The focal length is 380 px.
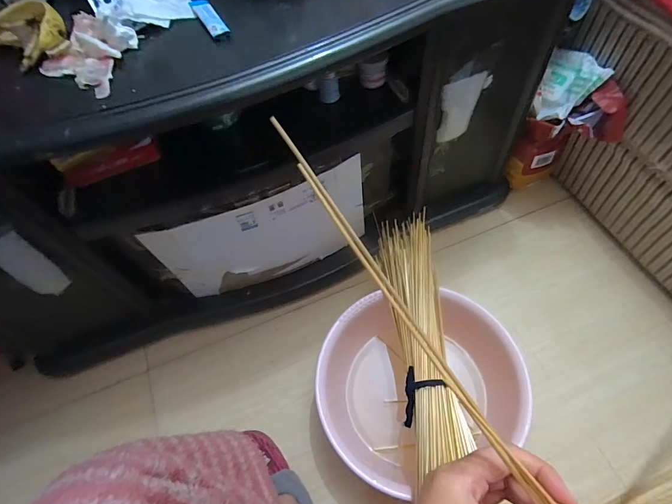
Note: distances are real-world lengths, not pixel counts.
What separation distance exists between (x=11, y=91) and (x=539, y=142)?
37.08 inches

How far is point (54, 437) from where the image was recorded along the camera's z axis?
0.837 metres

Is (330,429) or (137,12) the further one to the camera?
(330,429)

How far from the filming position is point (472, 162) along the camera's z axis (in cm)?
84.4

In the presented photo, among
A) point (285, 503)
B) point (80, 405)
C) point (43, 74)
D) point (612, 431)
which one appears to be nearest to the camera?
point (43, 74)

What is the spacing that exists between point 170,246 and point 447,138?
0.548 meters

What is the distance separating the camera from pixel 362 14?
517 mm

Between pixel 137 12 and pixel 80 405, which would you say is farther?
pixel 80 405

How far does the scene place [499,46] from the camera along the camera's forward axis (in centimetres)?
63.2

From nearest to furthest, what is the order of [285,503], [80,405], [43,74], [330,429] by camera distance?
1. [43,74]
2. [285,503]
3. [330,429]
4. [80,405]

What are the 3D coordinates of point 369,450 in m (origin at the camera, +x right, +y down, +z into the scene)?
(0.059, 0.348, 0.658)

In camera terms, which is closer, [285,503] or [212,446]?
[212,446]

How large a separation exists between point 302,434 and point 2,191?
0.632 m

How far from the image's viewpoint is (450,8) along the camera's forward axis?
1.687 ft

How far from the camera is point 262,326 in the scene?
2.850ft

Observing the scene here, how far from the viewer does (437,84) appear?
0.637 m

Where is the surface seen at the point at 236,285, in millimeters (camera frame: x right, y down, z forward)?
(-215, 74, 826)

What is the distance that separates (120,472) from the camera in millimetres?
313

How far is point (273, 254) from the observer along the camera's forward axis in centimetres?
78.3

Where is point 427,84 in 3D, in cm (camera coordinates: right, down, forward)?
(14.7, -26.6, 62.5)

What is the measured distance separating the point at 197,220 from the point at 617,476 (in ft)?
2.856

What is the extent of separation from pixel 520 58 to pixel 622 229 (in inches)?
18.09

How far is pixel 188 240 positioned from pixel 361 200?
343 mm
